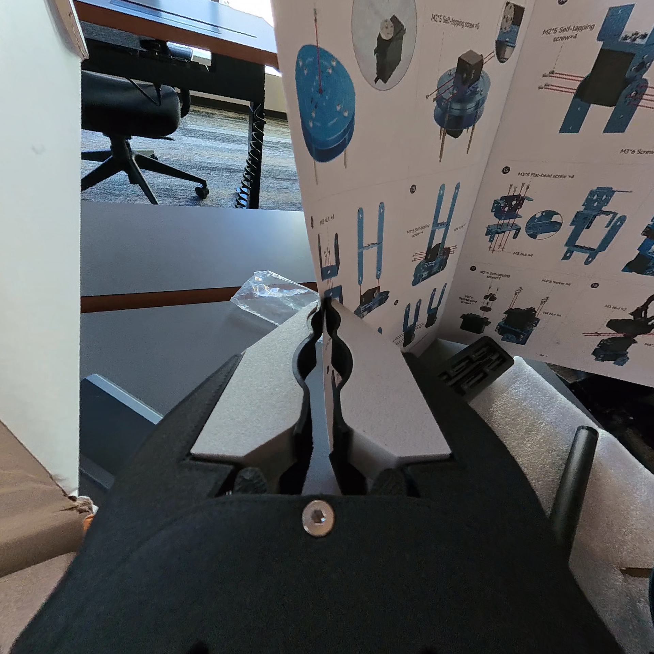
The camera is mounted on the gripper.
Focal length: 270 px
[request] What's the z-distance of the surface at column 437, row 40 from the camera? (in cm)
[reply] That's 11.7 cm.
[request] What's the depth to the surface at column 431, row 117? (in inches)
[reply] 5.4 in or so.
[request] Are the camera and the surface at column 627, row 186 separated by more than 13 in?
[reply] no
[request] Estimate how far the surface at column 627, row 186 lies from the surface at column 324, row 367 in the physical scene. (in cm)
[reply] Around 24.1 cm, point to point.
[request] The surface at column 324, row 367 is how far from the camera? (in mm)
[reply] Depth: 151 mm.
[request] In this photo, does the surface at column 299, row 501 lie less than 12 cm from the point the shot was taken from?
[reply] yes
